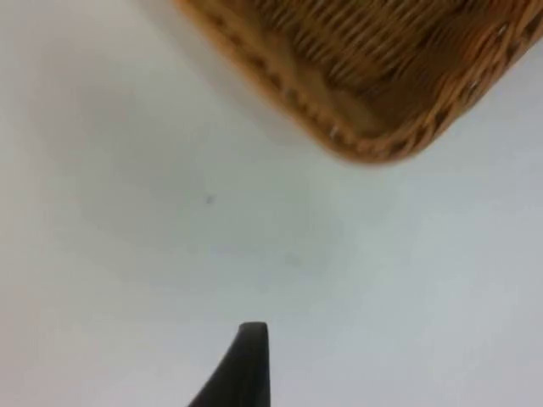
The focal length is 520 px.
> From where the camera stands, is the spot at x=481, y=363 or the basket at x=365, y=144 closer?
the basket at x=365, y=144
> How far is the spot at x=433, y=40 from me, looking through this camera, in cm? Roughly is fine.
27 centimeters
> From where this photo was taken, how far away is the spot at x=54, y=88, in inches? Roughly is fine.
11 inches
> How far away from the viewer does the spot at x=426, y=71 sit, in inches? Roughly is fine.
10 inches
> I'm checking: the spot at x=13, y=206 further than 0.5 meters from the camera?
no
